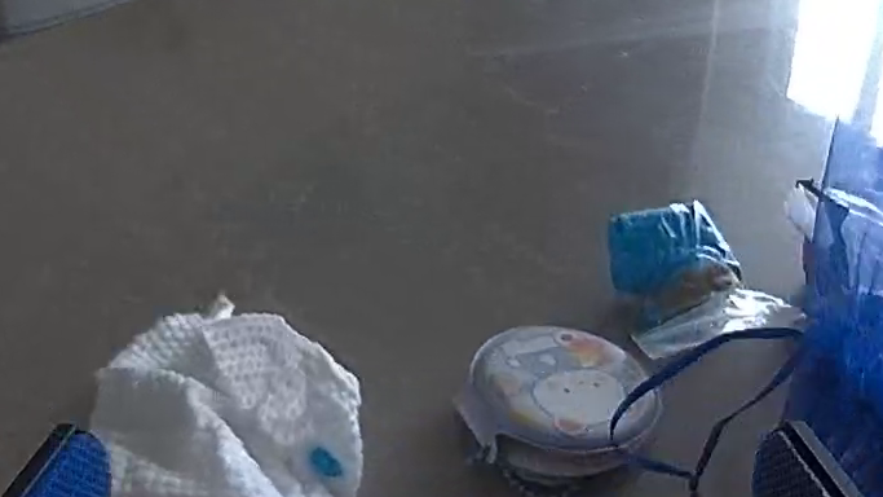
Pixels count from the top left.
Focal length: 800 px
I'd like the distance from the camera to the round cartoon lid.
about 219 mm
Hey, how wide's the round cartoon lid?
about 56 mm
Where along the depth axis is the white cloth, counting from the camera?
about 197 mm
